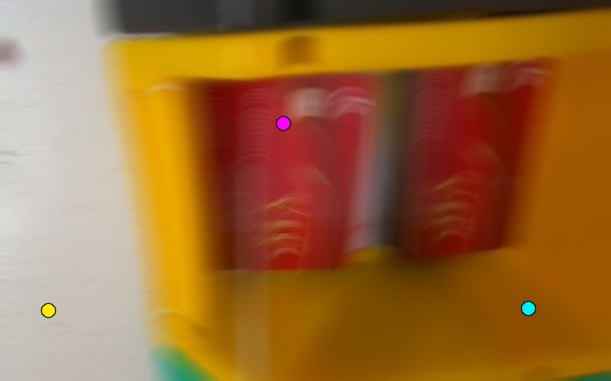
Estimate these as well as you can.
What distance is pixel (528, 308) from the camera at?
19.5 cm
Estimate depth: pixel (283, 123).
18.6 cm
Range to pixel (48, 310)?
20.7 cm
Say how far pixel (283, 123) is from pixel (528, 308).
12.7 cm
